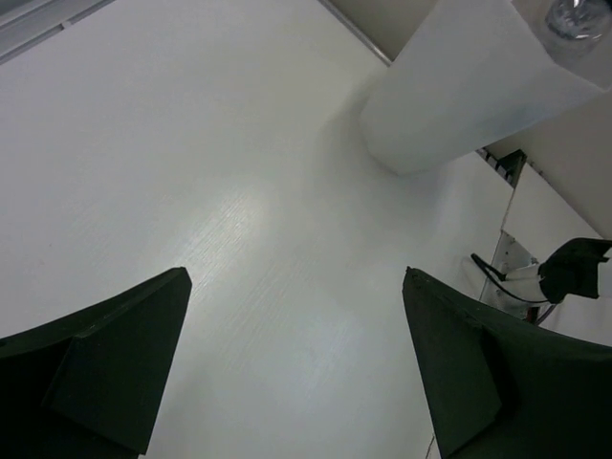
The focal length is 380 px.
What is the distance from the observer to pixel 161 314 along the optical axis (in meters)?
0.12

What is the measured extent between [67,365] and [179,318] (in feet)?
0.21

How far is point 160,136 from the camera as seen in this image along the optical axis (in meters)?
0.46

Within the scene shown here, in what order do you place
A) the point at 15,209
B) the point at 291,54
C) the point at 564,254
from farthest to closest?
the point at 291,54
the point at 564,254
the point at 15,209

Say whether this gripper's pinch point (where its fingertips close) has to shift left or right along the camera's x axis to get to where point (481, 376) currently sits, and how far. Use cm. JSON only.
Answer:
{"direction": "right", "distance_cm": 4.5}

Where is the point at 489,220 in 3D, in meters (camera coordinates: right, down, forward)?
(0.330, -0.017, 0.685)

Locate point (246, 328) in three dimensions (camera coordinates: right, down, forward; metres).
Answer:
(-0.074, 0.116, 0.439)

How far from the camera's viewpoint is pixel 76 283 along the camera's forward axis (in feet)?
1.24

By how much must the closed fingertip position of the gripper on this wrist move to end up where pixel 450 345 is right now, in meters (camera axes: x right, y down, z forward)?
(0.045, 0.013, -0.048)

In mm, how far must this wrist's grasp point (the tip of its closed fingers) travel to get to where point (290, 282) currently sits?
335

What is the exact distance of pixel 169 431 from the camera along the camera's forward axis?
1.232 ft

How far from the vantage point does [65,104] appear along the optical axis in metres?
0.43

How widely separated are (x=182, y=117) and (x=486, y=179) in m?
0.56

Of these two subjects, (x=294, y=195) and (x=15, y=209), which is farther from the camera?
(x=294, y=195)

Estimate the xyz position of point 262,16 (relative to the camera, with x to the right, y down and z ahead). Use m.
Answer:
(-0.075, -0.341, 0.595)

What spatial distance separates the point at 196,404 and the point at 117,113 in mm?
349

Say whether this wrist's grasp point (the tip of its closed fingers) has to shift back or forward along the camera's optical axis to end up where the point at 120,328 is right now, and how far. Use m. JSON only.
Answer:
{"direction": "back", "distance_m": 0.052}

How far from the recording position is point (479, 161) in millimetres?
725

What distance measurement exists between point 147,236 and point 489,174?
623 mm

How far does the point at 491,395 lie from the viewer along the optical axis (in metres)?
0.08

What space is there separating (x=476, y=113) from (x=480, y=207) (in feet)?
0.93

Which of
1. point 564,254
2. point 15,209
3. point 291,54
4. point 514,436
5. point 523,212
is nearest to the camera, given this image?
point 514,436

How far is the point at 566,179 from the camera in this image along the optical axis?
2.545 ft

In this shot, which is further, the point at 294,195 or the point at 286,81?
the point at 286,81

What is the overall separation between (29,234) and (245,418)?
29.5cm

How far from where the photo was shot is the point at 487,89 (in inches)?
16.30
